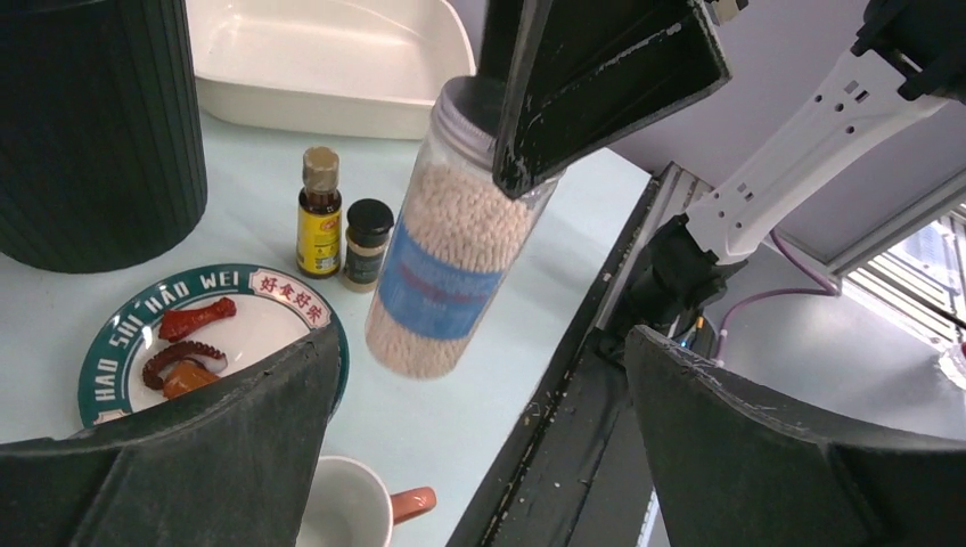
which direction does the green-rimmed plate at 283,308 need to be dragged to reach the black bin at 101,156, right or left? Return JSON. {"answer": "left"}
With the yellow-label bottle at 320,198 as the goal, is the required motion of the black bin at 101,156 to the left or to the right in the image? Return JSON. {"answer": "right"}
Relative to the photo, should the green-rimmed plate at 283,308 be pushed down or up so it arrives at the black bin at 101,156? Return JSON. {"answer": "up"}
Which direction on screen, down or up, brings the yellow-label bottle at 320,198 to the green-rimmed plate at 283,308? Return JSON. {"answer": "down"}
